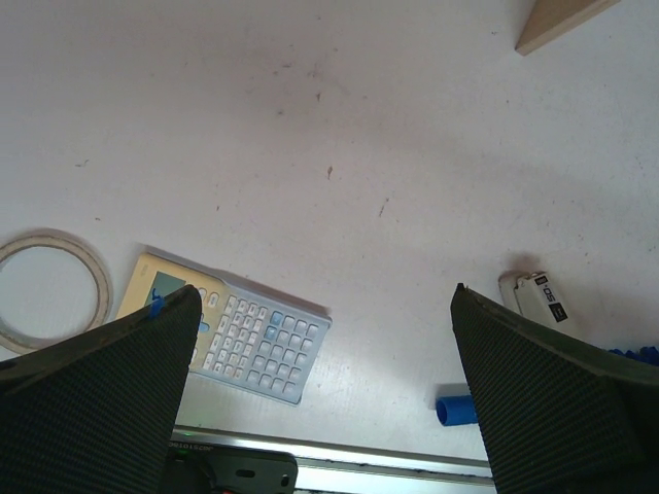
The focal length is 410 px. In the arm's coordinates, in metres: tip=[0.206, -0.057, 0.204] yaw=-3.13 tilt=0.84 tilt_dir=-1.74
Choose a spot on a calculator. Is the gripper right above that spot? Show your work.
Calculator: pixel (259, 342)
Spot straight below the gripper: (280, 255)
Error right in the picture ≈ -0.018 m
Error up in the picture ≈ -0.070 m
Picture right, in the arm's axes = (cos(yaw), sin(yaw)) = (cos(-3.13), sin(-3.13)) = (-1.000, -0.012)
Picture up, in the arm's axes = (-sin(yaw), cos(yaw)) = (0.012, -1.000)
Move = error right · picture right + error up · picture up = -0.018 · (-1.000, -0.012) + (-0.070) · (0.012, -1.000) = (0.017, 0.070) m
Target = tip + move = (0.206, -0.057) + (0.017, 0.070) = (0.223, 0.013) m
Distance to move = √(0.017² + 0.070²) = 0.072 m
Lined up (within 0.02 m)? 0.072 ≥ 0.02, so no
